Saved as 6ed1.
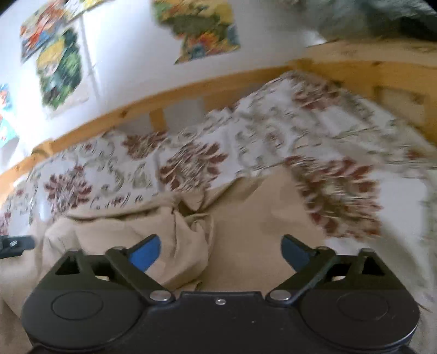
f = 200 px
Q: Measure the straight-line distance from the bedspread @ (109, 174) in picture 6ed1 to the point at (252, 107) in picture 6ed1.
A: 0.434 m
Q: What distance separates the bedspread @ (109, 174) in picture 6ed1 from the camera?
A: 0.526 m
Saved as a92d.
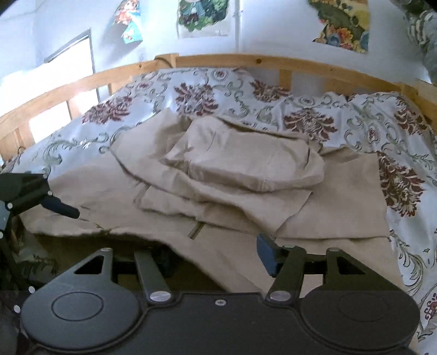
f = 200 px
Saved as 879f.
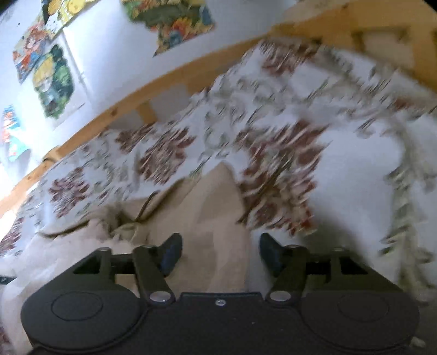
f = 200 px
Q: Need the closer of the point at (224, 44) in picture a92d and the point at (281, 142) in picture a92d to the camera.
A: The point at (281, 142) in picture a92d
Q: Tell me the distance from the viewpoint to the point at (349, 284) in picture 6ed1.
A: 0.055 m
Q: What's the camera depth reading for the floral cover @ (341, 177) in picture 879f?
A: 0.121 m
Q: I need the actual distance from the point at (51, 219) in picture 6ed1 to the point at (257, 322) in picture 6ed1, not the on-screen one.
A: 0.541 m
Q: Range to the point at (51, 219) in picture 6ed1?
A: 0.369 m
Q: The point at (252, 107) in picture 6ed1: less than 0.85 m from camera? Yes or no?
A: Yes
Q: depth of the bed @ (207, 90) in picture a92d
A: 0.656 m
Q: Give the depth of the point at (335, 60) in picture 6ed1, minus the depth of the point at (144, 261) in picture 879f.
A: 0.349 m
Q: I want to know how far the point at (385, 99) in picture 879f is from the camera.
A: 0.170 m
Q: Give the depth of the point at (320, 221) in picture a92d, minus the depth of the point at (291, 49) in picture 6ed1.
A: -0.345 m
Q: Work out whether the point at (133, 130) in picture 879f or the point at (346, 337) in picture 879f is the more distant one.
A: The point at (133, 130) in picture 879f
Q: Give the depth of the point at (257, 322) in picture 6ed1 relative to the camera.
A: 0.044 m
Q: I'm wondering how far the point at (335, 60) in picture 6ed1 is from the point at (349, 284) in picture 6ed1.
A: 0.611 m
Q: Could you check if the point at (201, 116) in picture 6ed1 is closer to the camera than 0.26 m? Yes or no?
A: No
